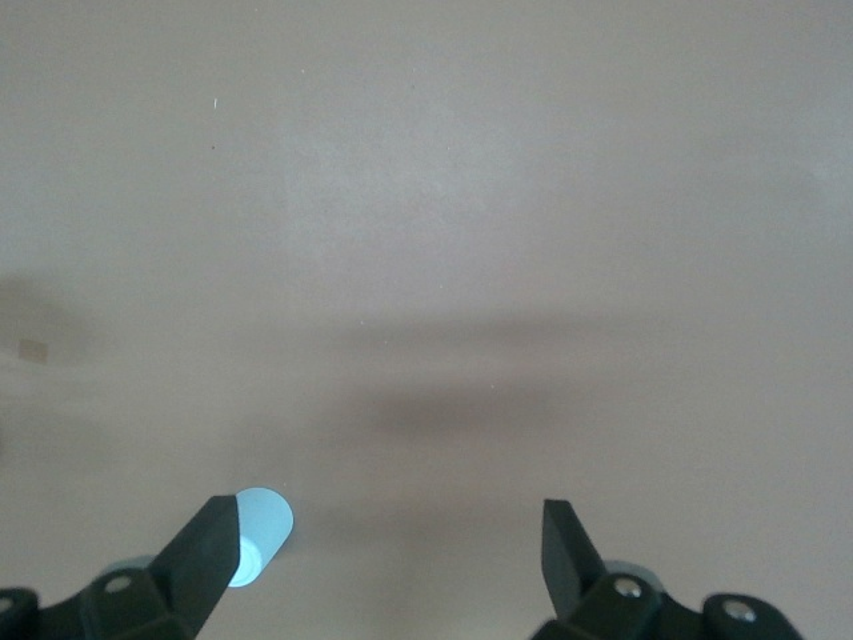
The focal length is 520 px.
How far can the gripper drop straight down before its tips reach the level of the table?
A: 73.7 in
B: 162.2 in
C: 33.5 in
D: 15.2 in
D

